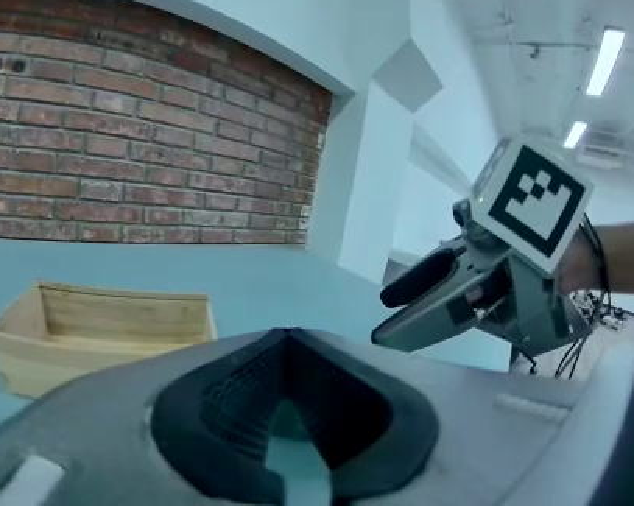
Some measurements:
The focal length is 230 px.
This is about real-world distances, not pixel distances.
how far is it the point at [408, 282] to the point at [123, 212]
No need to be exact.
approximately 68 centimeters

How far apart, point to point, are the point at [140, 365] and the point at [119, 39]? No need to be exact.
approximately 76 centimeters

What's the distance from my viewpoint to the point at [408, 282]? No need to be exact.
approximately 25 centimeters

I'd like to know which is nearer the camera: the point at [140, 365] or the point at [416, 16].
the point at [140, 365]

